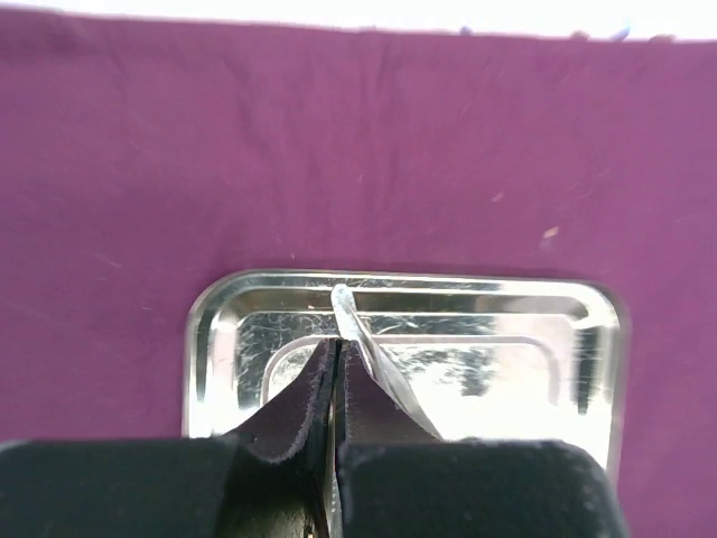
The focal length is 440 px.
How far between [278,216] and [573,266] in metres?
0.171

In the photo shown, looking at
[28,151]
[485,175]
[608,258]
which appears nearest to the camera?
[28,151]

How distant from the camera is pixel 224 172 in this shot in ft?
0.683

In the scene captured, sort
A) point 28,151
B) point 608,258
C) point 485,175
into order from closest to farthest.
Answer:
point 28,151
point 485,175
point 608,258

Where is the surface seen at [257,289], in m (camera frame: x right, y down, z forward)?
(-0.053, 0.008, 0.215)

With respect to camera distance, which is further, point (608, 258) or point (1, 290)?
point (608, 258)

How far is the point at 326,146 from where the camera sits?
218 mm

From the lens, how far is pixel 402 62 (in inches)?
8.82

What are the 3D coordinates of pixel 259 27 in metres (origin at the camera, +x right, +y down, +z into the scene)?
(-0.051, -0.117, 0.207)

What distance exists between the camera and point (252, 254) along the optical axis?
21.4 centimetres

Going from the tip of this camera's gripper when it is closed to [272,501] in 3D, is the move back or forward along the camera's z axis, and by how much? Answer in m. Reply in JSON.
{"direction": "back", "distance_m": 0.102}

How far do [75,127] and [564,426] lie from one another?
0.303 meters

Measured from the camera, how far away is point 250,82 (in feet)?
0.683

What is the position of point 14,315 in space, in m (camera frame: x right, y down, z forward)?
(-0.157, 0.019, 0.193)

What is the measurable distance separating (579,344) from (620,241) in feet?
0.220

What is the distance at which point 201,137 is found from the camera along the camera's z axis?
0.672 feet

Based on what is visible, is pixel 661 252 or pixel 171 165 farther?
pixel 661 252

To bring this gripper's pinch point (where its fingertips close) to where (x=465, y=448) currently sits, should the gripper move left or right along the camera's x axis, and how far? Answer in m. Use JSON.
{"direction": "right", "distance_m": 0.016}

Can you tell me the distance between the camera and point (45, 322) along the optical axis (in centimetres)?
19.6

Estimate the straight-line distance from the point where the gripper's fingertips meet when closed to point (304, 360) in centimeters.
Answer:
8.0

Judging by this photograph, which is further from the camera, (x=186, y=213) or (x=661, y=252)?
(x=661, y=252)

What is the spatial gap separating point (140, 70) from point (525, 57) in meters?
0.198

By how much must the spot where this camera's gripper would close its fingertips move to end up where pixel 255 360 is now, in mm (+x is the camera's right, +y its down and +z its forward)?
(-46, 19, 69)

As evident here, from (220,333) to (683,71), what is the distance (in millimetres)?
311

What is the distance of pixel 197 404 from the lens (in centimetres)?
21.1

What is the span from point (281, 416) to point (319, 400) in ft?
0.035

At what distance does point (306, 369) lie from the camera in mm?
113
